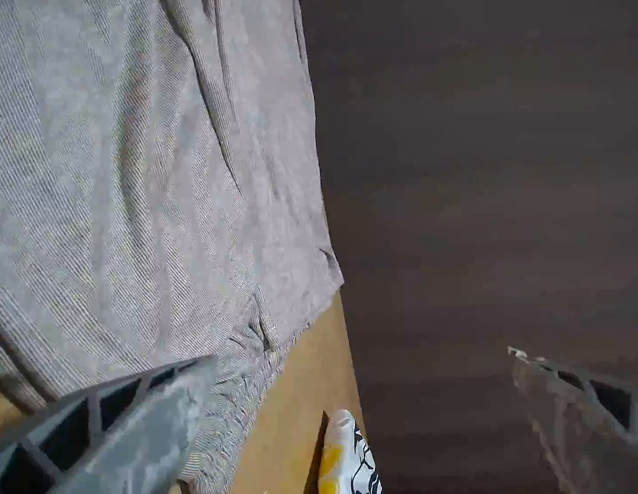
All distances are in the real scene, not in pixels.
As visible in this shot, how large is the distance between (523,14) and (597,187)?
1.446ft

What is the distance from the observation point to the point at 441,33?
934 millimetres

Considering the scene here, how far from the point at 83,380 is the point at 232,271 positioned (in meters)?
0.14

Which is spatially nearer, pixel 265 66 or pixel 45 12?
pixel 45 12

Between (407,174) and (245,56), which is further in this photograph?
(407,174)

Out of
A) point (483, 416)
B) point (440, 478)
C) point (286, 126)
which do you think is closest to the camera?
point (286, 126)

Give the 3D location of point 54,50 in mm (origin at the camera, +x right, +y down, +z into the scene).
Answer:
(-118, -86, 183)

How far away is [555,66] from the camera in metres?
0.89

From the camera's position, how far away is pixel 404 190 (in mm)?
1049

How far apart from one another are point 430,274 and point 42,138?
1003 millimetres

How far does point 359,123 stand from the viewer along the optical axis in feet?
3.39

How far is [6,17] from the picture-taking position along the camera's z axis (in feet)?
0.52

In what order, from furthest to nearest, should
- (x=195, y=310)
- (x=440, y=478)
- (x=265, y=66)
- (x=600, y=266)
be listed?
(x=440, y=478) → (x=600, y=266) → (x=265, y=66) → (x=195, y=310)

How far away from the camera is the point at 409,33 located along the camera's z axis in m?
0.95

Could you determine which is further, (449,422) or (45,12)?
(449,422)

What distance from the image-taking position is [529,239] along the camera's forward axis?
100.4cm

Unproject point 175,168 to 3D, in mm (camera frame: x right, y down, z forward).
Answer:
(-86, -47, 262)

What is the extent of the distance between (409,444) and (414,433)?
45mm

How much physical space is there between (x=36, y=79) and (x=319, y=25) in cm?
94.0

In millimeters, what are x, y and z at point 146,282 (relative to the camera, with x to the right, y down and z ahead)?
(-91, 19, 232)

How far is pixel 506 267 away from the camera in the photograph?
1037mm

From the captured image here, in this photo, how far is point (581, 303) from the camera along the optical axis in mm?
1018

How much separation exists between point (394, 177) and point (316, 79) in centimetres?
30.1
